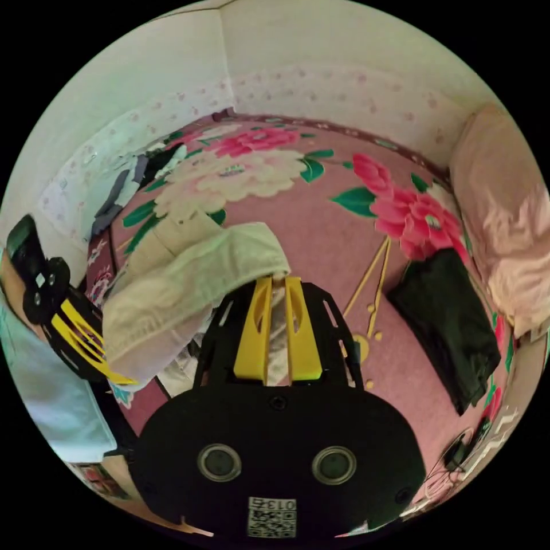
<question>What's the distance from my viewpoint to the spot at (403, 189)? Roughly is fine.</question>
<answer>50 centimeters</answer>
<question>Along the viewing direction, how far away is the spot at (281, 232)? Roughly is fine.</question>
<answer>41 centimeters</answer>
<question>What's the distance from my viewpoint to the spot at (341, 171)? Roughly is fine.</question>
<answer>56 centimeters</answer>
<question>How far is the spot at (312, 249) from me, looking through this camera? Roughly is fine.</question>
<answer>38 centimeters</answer>
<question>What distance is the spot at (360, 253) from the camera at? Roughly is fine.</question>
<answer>37 centimeters</answer>
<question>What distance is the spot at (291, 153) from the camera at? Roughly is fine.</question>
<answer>66 centimeters</answer>
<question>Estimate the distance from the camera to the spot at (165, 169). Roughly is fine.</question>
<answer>72 centimeters</answer>
